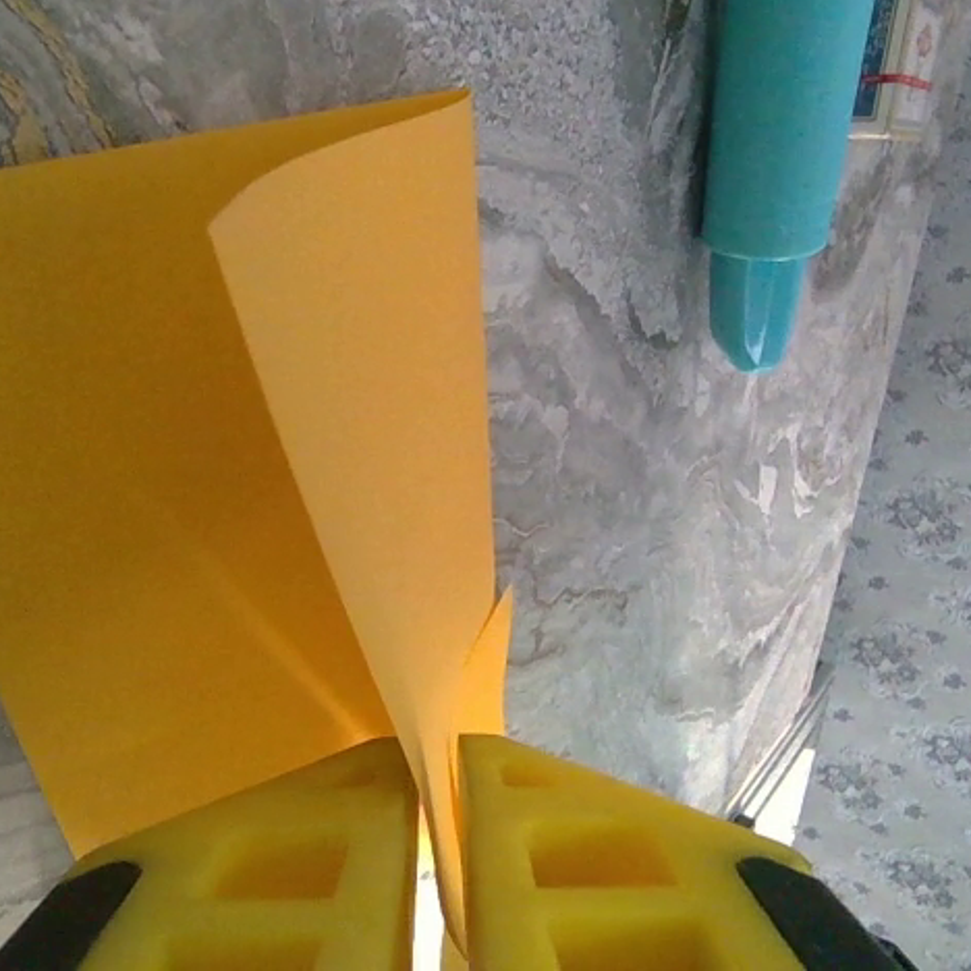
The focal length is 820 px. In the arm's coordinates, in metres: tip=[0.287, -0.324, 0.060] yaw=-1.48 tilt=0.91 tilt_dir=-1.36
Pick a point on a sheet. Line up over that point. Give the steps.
Sheet: at (167, 494)
Going straight down, the gripper lands at: (223, 666)
Error right in the image: about -0.005 m
Error up in the image: about 0.027 m
Image right, in the arm's axes = (cos(yaw), sin(yaw)) = (cos(-1.48), sin(-1.48)) = (0.091, -0.996)
Image up, in the arm's axes = (-sin(yaw), cos(yaw)) = (0.996, 0.091)
Move = error right * image right + error up * image up = -0.005 * (0.091, -0.996) + 0.027 * (0.996, 0.091) = (0.026, 0.007) m
Goal = tip + move = (0.287, -0.324) + (0.026, 0.007) = (0.313, -0.317) m
Distance to move = sqrt(0.026^2 + 0.007^2) = 0.027 m
Lined up already (within 0.02 m)? 0.027 >= 0.02, so no
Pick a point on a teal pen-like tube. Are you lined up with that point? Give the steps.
Teal pen-like tube: at (779, 160)
Going straight down, the gripper lands at: (223, 666)
Error right in the image: about 0.160 m
Error up in the image: about 0.068 m
Image right, in the arm's axes = (cos(yaw), sin(yaw)) = (cos(-1.48), sin(-1.48)) = (0.091, -0.996)
Image up, in the arm's axes = (-sin(yaw), cos(yaw)) = (0.996, 0.091)
Move = error right * image right + error up * image up = 0.160 * (0.091, -0.996) + 0.068 * (0.996, 0.091) = (0.082, -0.153) m
Goal = tip + move = (0.287, -0.324) + (0.082, -0.153) = (0.369, -0.477) m
Distance to move = sqrt(0.082^2 + (-0.153)^2) = 0.174 m
Lined up (within 0.02 m)? 0.174 >= 0.02, so no
